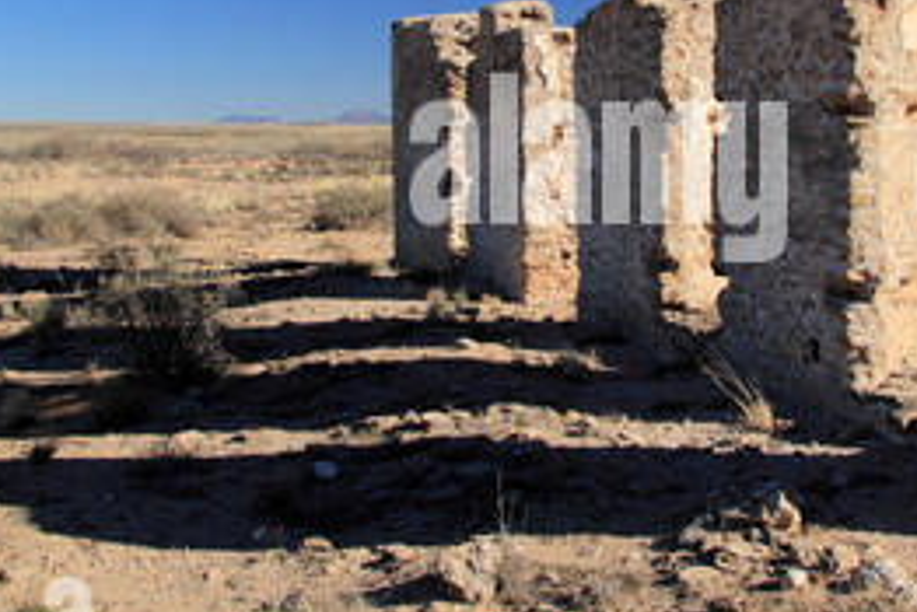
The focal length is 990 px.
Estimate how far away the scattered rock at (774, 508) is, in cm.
472.7
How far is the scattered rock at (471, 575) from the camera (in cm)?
431.8
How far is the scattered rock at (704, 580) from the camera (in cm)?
427.3
